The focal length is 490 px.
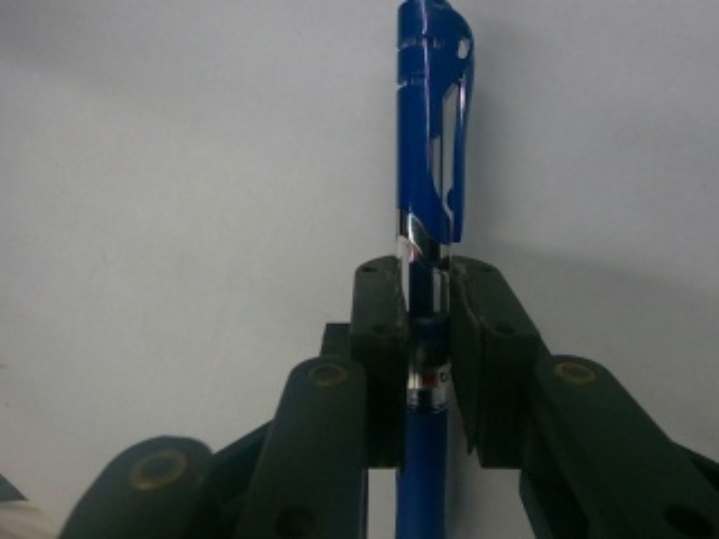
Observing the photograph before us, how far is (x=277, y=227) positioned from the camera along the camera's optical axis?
0.459 ft

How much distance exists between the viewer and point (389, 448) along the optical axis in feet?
0.242

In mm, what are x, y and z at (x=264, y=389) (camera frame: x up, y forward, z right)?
(-35, 144, -28)

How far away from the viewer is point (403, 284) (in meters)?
0.089

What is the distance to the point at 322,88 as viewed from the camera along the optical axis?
0.435 ft

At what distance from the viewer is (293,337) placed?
0.457ft

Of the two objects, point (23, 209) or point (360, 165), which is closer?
point (360, 165)

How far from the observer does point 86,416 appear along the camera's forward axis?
17.4 cm

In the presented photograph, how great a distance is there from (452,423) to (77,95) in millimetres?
162

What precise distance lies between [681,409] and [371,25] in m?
0.117

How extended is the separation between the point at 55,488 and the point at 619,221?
0.675 feet

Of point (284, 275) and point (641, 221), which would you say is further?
point (284, 275)

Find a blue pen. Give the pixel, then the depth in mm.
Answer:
[430,144], 83 mm

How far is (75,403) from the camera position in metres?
0.176

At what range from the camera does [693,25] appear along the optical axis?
0.098 m

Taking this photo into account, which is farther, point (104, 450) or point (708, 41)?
point (104, 450)

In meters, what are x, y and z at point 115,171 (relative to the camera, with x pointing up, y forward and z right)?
(0.032, 0.164, -0.080)

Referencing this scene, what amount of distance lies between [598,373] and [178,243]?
5.00 inches
